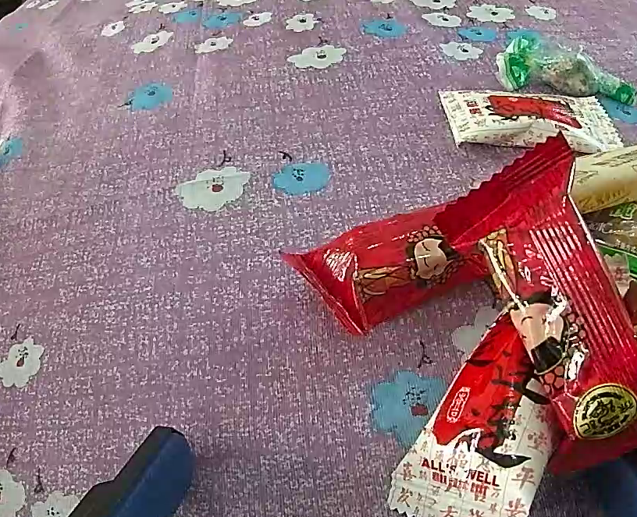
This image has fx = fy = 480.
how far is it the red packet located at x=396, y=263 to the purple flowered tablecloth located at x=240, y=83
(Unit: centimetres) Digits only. 13.8
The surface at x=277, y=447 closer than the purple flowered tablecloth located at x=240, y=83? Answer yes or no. Yes.
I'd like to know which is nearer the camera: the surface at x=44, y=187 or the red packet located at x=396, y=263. red packet located at x=396, y=263
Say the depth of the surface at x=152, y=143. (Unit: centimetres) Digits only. 19.6
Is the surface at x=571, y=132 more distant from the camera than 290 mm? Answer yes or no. No.
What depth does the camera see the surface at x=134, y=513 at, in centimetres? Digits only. 8.3
